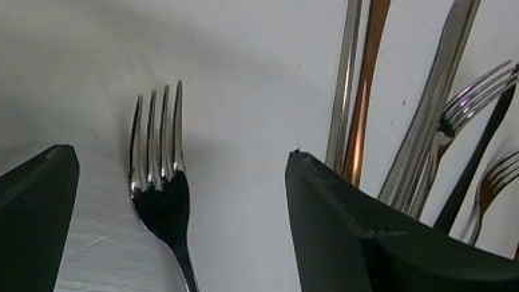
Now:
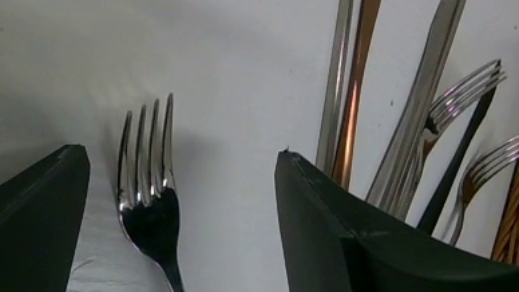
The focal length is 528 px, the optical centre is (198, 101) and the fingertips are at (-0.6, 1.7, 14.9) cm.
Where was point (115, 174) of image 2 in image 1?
[127, 155]
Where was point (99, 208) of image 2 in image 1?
[111, 189]
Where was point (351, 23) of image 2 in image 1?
[359, 23]
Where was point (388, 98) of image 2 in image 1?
[400, 97]
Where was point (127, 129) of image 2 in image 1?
[139, 112]
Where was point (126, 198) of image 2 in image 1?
[137, 179]
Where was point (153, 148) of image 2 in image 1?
[163, 132]
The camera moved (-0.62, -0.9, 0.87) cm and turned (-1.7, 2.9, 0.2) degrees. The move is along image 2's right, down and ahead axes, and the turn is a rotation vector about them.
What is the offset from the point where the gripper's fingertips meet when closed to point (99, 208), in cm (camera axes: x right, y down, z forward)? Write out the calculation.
In image 1: (111, 189)
Lens distortion: small
Corrected for the turn = (111, 189) rotated by (1.7, -2.9, -0.2) degrees = (84, 174)
Shift in y = 174 - 208 = -34 px
Pixels from centre = 174 - 101 = 73 px
Depth = (focal length · move down - pixels from centre · move ahead) / shift = (528 · (-0.9) - 73 · 0.87) / (-34) = (-475.2 - 63.51) / (-34) = -538.71 / (-34) = 15.8 cm
Right of the camera = (x - centre x) · depth / focal length = (99 - 198) · 15.8 / 528 = -3.0 cm
Down from the camera = (y - centre y) · depth / focal length = (208 - 101) · 15.8 / 528 = 3.2 cm
From the fingertips = (right, down, depth) - fingertips = (-3.0, 3.2, 15.8) - (-0.6, 1.7, 14.9) = (-2.4, 1.5, 0.9) cm
Is that point where the fingertips would close? maybe
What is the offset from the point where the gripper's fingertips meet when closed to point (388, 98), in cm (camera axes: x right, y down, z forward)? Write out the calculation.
In image 1: (400, 97)
Lens distortion: small
Corrected for the turn = (400, 97) rotated by (1.7, -2.9, -0.2) degrees = (370, 81)
Shift in x = 370 - 388 = -18 px
Pixels from centre = 370 - 198 = 172 px
Depth = (focal length · move right - pixels from centre · move ahead) / shift = (528 · (-0.62) - 172 · 0.87) / (-18) = (-327.36 - 149.64) / (-18) = -477 / (-18) = 26.5 cm
Right of the camera = (x - centre x) · depth / focal length = (388 - 198) · 26.5 / 528 = 9.5 cm
Down from the camera = (y - centre y) · depth / focal length = (98 - 101) · 26.5 / 528 = -0.2 cm
From the fingertips = (right, down, depth) - fingertips = (9.5, -0.2, 26.5) - (-0.6, 1.7, 14.9) = (10.1, -1.9, 11.6) cm
Is that point where the fingertips would close? no
